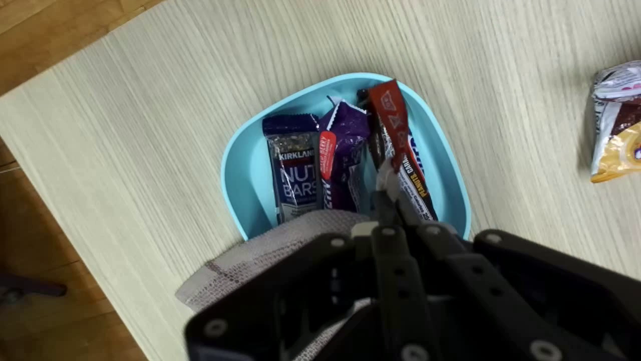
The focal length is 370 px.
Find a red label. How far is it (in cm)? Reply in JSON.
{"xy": [328, 137], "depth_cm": 28.5}
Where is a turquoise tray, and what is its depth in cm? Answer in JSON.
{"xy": [246, 172], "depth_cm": 34.0}
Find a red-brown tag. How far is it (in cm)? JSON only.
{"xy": [394, 106], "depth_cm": 17.4}
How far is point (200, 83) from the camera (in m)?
0.323
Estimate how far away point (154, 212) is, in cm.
37.4
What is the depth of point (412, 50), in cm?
28.6
